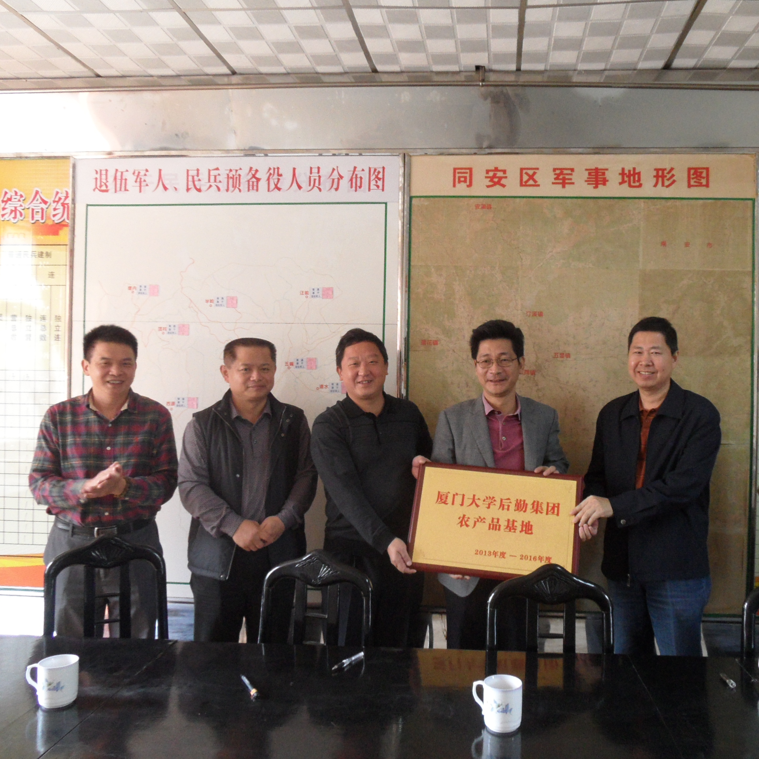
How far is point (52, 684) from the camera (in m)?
1.484
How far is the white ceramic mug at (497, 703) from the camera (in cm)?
143.7
